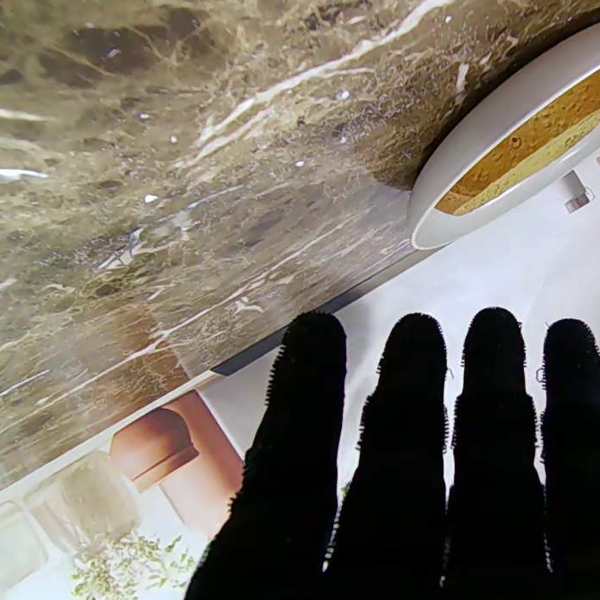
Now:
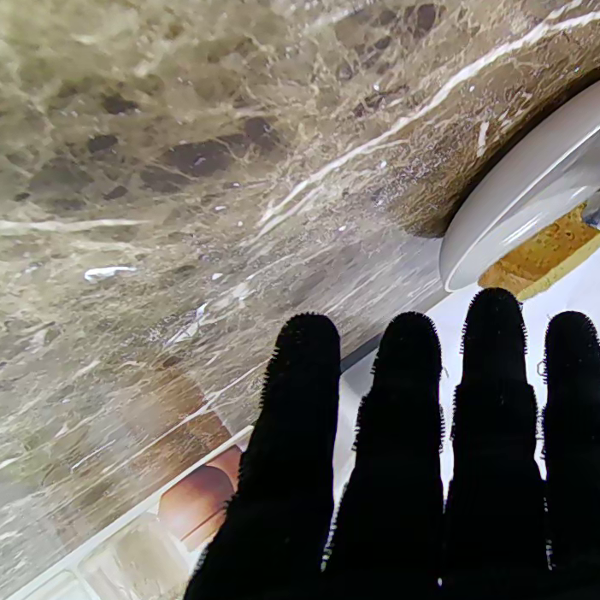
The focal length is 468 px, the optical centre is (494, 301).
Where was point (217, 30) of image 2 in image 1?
out of view
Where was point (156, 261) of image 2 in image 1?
[72, 171]
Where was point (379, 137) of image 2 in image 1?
[338, 59]
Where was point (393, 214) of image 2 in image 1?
[360, 156]
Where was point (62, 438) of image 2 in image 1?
out of view
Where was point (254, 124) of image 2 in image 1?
[179, 17]
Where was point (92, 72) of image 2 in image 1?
out of view
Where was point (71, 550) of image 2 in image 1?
[13, 481]
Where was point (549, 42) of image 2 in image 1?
out of view
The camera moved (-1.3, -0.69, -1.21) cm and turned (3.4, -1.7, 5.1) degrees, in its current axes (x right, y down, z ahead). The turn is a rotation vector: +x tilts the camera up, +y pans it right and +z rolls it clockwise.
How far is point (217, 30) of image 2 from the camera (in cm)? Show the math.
Same point in image 1: out of view, so can't triangulate
Depth ≈ 10.9 cm
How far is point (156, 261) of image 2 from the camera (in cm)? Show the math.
Same point in image 1: (72, 171)
Lens distortion: too large to triangulate
Depth ≈ 16.6 cm
